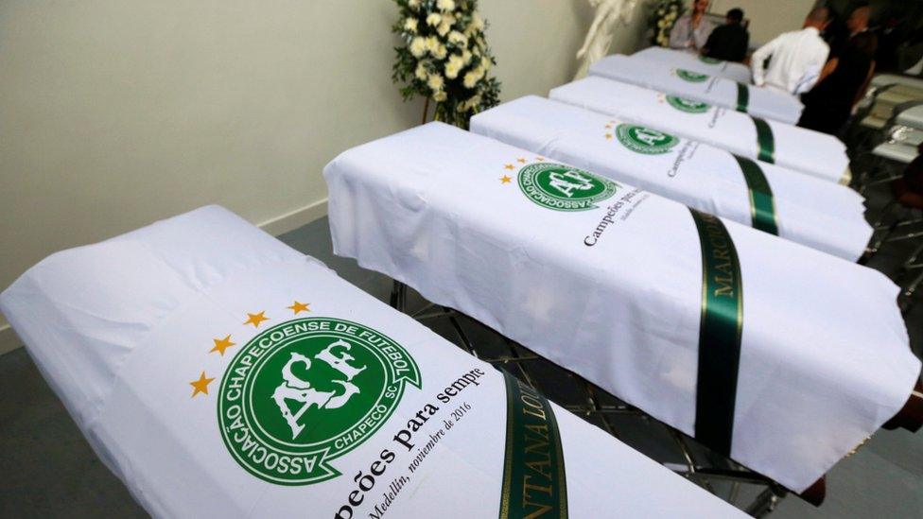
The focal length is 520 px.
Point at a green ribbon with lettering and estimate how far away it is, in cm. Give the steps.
Pixel: (718, 335)
Edges: (718, 219), (718, 450)
Span in pixels = 450 - 219 = 231 px
True span: about 58.3 cm
Depth = focal length * true span / span in pixels = 520 * 58.3 / 231 = 131.2 cm
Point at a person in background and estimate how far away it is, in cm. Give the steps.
Pixel: (842, 78)
Edges: (817, 130), (868, 8)
Span in pixels = sqrt((868 - 817)^2 + (130 - 8)^2) = 132 px
True span: about 87.7 cm
Depth = focal length * true span / span in pixels = 520 * 87.7 / 132 = 345.5 cm
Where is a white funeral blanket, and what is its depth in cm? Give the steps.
Pixel: (627, 288)
Edges: (324, 170), (901, 402)
Span in pixels = sqrt((901 - 324)^2 + (402 - 170)^2) = 622 px
True span: about 169.8 cm
Depth = focal length * true span / span in pixels = 520 * 169.8 / 622 = 142.0 cm
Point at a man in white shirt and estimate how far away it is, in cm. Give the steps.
Pixel: (793, 57)
Edges: (757, 85), (829, 20)
Span in pixels = sqrt((829 - 757)^2 + (85 - 20)^2) = 97 px
True span: about 61.4 cm
Depth = focal length * true span / span in pixels = 520 * 61.4 / 97 = 329.2 cm
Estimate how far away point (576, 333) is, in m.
1.461
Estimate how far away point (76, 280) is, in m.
1.121
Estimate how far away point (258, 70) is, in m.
2.147
